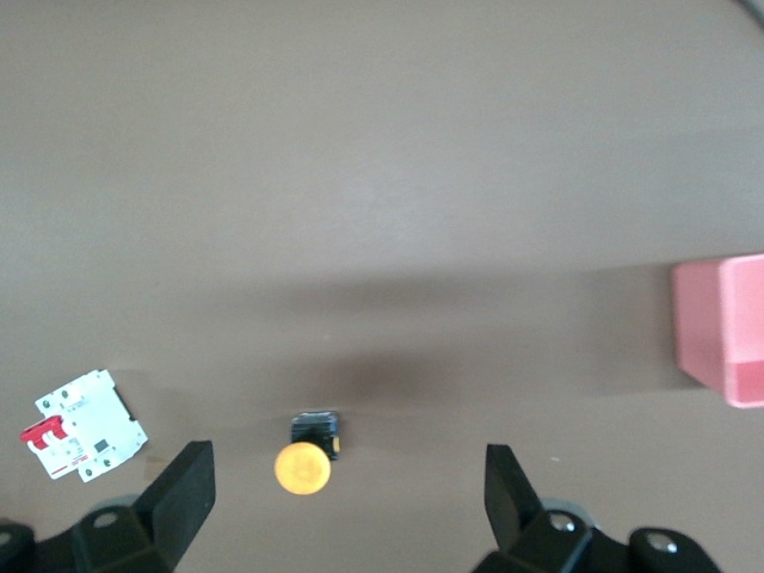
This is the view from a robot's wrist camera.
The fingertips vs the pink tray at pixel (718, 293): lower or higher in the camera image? lower
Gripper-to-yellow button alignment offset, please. left: 4.6 cm, down: 8.8 cm
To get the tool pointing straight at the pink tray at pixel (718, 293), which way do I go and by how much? right: 25.6 cm, up: 3.6 cm
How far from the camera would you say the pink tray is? 33.5 cm
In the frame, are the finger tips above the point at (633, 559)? yes
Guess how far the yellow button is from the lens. 33.2 cm
